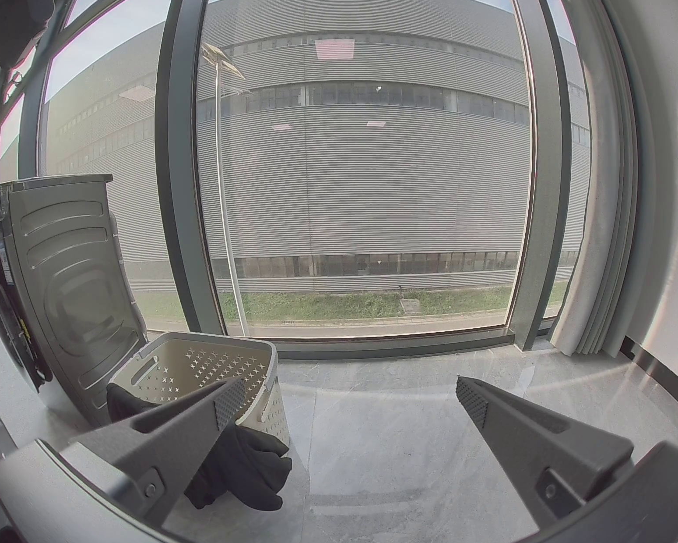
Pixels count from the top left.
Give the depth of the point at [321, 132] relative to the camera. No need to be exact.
Approx. 72 centimeters
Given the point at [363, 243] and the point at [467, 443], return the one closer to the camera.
The point at [467, 443]
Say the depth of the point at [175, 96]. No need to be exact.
Approx. 56 centimeters
